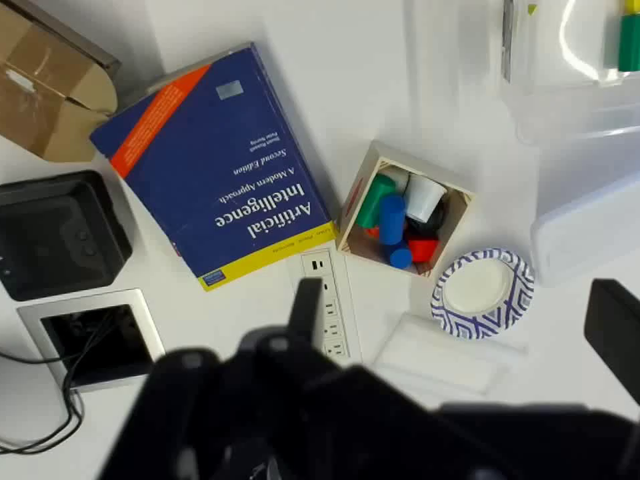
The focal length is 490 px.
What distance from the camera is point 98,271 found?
580 millimetres

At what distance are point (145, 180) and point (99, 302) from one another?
0.24 metres

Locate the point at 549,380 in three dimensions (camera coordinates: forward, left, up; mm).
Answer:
(824, -402, -246)

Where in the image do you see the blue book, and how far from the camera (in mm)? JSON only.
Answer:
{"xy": [215, 170], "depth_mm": 558}

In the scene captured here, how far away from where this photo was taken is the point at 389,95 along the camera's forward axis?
58.2 cm

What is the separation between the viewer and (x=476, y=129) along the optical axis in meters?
0.61

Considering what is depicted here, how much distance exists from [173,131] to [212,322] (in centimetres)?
30.3

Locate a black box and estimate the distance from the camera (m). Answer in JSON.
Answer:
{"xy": [50, 233], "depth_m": 0.554}

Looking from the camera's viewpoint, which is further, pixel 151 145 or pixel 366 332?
pixel 366 332

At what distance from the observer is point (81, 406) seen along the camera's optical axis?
776 mm

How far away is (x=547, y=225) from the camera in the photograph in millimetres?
558

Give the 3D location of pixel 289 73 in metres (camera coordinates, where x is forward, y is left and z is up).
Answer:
(0.566, 0.034, 0.190)

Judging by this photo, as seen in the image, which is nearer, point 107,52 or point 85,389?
point 107,52

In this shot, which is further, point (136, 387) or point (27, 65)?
point (136, 387)

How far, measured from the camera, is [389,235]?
58.4cm

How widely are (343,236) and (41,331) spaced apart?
1.446 feet

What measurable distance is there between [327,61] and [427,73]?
120 millimetres

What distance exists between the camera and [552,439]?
82mm

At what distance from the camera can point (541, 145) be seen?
62.0cm
